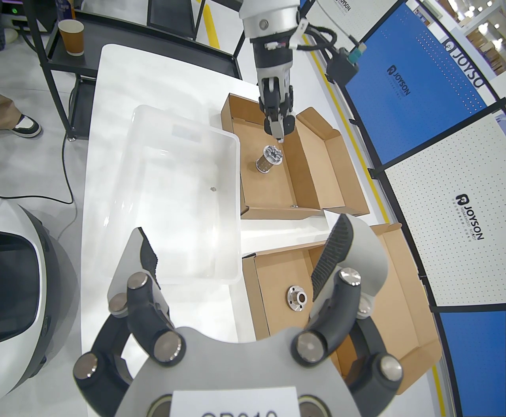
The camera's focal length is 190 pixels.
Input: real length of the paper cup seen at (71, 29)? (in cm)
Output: 11.8 centimetres
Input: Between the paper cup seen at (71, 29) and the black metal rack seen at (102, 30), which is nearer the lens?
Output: The paper cup
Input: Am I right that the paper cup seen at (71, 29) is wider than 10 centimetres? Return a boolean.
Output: False
